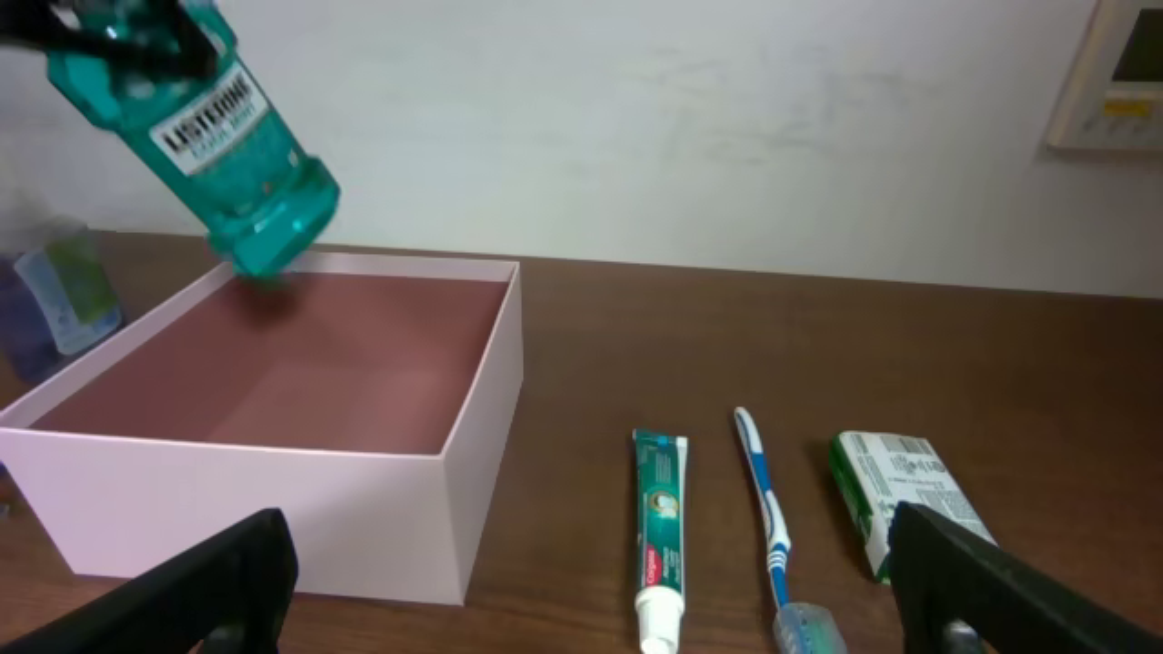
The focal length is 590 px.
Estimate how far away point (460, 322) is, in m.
0.416
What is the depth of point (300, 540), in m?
0.256
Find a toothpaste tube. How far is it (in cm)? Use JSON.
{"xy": [660, 600], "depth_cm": 25.6}
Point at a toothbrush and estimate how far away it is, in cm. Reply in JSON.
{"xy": [749, 435], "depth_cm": 36.9}
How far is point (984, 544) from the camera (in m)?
0.077
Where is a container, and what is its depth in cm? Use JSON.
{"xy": [313, 398], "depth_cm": 40.9}
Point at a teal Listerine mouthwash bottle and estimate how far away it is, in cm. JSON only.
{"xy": [200, 124], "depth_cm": 27.8}
